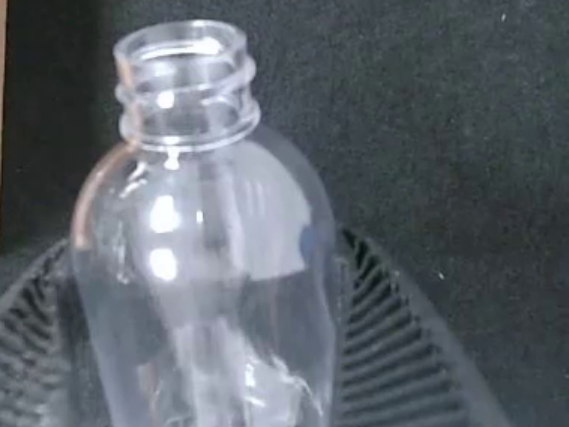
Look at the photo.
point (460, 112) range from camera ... 20 centimeters
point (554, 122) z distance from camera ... 20 centimeters
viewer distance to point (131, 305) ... 11 centimeters
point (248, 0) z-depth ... 20 centimeters
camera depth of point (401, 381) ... 10 centimeters
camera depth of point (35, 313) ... 11 centimeters
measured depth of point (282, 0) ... 20 centimeters
